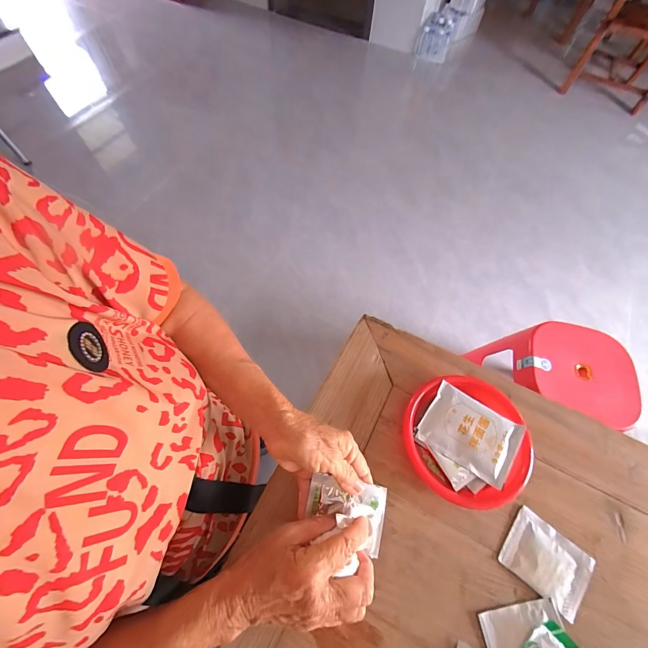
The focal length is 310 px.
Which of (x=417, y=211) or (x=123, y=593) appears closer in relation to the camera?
(x=123, y=593)

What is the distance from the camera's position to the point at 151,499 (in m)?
0.252

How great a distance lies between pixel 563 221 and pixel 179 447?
2069mm

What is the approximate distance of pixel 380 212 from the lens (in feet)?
5.784

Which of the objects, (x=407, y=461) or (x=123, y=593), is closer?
(x=123, y=593)

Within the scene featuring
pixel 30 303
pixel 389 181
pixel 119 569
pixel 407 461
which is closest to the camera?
pixel 30 303

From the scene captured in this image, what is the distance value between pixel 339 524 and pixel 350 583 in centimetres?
4.4

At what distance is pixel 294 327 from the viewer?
55.47 inches

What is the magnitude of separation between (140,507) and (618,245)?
87.82 inches

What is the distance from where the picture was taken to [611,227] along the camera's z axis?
1.679m

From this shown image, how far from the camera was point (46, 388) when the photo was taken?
181 millimetres

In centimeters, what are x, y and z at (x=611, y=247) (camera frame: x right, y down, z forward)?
(148.4, -39.6, 160.2)

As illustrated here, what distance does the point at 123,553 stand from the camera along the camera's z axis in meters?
0.222

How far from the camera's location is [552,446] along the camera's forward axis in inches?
14.87

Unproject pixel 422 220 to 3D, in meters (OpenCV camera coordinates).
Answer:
(0.542, -0.570, 1.711)

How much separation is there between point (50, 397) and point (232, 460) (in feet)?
0.743

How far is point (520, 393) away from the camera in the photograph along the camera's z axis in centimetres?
40.6

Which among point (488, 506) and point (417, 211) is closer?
point (488, 506)

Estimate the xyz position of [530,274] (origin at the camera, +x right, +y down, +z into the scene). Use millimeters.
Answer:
(1000, -239, 1500)

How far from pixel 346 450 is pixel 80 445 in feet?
0.725

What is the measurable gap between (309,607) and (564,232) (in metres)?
1.993

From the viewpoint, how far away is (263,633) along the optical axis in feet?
0.975

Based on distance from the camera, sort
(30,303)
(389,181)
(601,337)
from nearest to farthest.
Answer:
(30,303) < (601,337) < (389,181)
